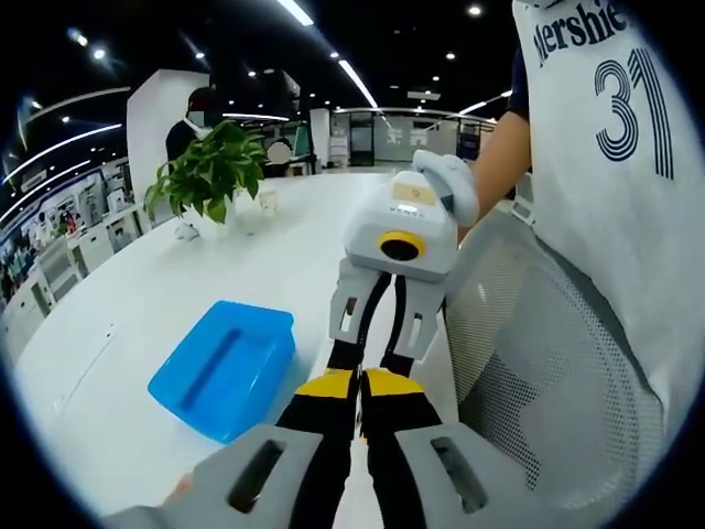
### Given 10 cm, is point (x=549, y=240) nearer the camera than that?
no

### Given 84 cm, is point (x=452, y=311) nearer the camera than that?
yes

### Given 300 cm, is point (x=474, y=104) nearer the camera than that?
no

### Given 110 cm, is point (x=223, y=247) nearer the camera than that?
yes

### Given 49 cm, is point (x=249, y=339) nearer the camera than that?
yes

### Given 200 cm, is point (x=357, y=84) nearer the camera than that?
no

